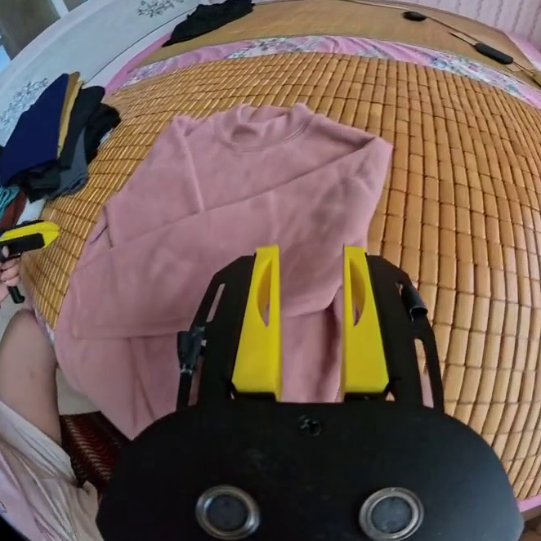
**How far away does pixel x=157, y=413 sit from the point where this was shot?
Options: 24.7 centimetres | 42.6 centimetres**
24.7 centimetres

**State how much farther from the camera pixel x=123, y=271 is than pixel x=496, y=228.
Options: 39.2 centimetres | 22.0 centimetres | 12.4 centimetres**
12.4 centimetres

**Find the depth of pixel x=463, y=178.
Options: 45.4 centimetres | 23.8 centimetres**
23.8 centimetres

**Need depth of pixel x=315, y=229 from the camera.
Options: 93.9 centimetres | 49.2 centimetres | 25.7 centimetres**
25.7 centimetres

